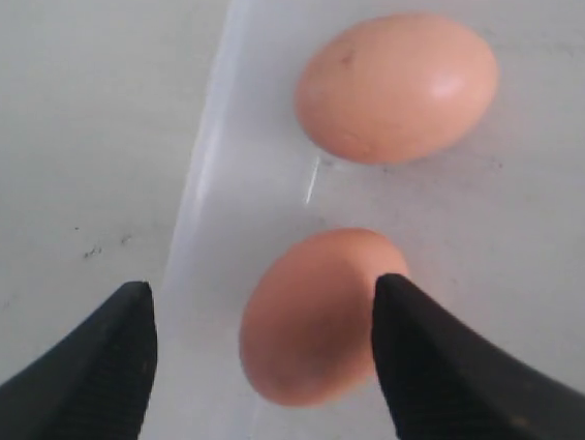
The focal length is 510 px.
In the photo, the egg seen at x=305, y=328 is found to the right of the gripper.
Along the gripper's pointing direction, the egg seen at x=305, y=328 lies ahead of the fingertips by 0.6 inches.
